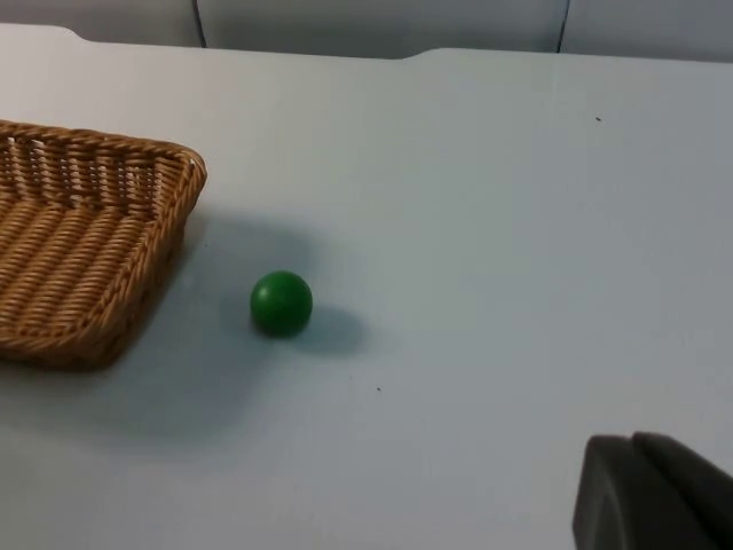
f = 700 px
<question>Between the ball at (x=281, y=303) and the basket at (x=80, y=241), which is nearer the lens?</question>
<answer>The ball.</answer>
